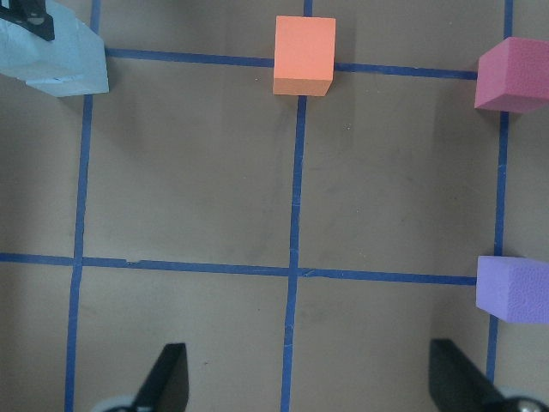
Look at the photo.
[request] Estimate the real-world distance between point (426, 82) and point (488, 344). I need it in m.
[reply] Straight line: 0.313 m.
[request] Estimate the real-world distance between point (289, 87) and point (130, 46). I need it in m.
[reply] Straight line: 0.189 m.
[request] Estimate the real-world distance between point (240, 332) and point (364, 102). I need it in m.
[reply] Straight line: 0.300 m.
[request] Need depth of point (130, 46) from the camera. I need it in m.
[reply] Point (130, 46) sits about 0.454 m away.
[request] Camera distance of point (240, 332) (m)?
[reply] 0.457 m or so.
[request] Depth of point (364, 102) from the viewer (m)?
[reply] Approximately 0.460 m.
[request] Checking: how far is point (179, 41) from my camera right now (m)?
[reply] The camera is 0.455 m from point (179, 41).
